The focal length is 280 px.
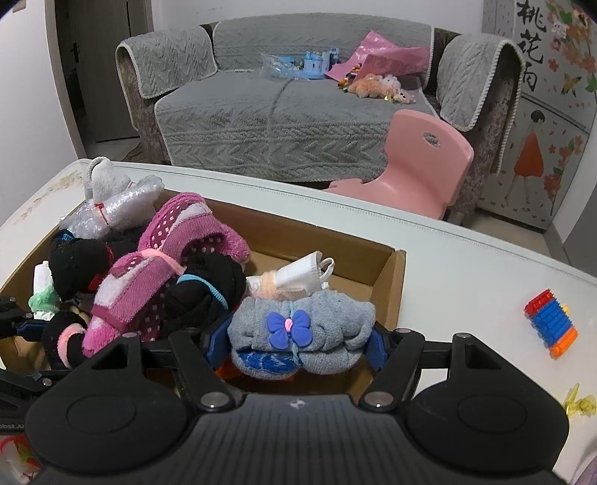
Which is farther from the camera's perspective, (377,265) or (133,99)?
(133,99)

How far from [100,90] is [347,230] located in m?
2.401

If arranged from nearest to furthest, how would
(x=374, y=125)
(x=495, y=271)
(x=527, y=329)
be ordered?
(x=527, y=329)
(x=495, y=271)
(x=374, y=125)

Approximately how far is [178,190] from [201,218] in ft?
0.599

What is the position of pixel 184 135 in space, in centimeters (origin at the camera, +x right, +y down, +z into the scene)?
(-47.4, -49.9, 102.8)

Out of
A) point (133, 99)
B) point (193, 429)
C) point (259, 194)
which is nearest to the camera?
point (193, 429)

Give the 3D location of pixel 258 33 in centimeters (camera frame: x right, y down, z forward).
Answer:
(-19.9, -115.0, 109.7)

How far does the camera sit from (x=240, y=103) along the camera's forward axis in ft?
2.941

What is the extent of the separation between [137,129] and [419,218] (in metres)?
1.393

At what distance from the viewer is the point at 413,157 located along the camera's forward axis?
62.8 cm

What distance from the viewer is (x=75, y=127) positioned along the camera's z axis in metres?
1.041

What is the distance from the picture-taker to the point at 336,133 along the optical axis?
0.833m

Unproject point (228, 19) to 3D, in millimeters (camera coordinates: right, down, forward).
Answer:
(-385, -1317, 1108)

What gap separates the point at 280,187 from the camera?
324 millimetres

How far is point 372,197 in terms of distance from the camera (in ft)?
2.303

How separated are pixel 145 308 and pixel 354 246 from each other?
0.146m

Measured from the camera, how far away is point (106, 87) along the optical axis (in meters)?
1.480

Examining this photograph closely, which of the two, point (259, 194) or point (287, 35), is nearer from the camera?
point (259, 194)

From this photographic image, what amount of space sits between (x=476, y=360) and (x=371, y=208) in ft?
0.785

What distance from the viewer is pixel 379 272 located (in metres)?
0.206

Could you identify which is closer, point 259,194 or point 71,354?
point 71,354

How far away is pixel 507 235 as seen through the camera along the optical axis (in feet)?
3.139

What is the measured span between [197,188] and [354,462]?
34.1 centimetres
